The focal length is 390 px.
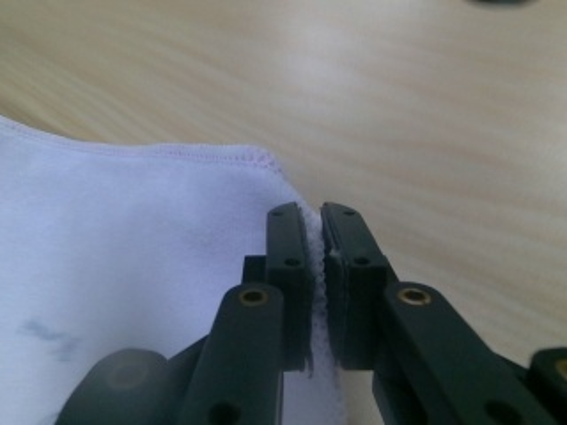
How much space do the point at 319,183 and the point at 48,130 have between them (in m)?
0.156

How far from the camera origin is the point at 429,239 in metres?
0.144

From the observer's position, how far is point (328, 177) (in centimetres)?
16.5

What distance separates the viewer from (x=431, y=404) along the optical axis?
0.052 meters

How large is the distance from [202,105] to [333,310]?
151mm

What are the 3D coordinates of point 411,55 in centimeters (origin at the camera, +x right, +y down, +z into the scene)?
(6.7, -8.1, 20.0)

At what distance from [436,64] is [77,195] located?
0.596ft

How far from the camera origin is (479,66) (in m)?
0.190

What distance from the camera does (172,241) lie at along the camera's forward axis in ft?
0.456

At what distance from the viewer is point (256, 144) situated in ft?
0.593

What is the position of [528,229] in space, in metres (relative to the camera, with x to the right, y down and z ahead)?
(0.089, 0.006, 0.141)

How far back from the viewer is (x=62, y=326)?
5.07 inches

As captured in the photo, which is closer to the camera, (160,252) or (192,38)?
(160,252)

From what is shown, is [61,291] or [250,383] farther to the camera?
[61,291]

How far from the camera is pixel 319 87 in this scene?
0.645ft

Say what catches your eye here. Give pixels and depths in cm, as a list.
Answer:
- cloth (78,248): 15.0 cm

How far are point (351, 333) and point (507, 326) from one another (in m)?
0.077

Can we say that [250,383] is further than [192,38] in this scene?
No
